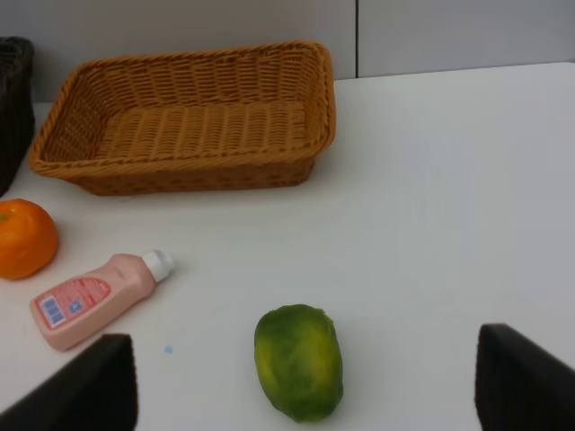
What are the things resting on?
A plain white surface
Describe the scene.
An empty brown woven basket sits toward the back of a white surface. In front of it are a dark green oval object that looks like an avocado, a pink bottle-like object lying down, and a round orange object at the left edge. Dark, blurry shapes show at the bottom corners, and part of a dark object is at the upper left.
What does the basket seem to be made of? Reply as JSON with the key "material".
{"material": "wicker"}
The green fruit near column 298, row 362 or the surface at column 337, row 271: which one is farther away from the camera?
the surface at column 337, row 271
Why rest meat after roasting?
To help it keep its juices
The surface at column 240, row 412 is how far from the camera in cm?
39.5 centimeters
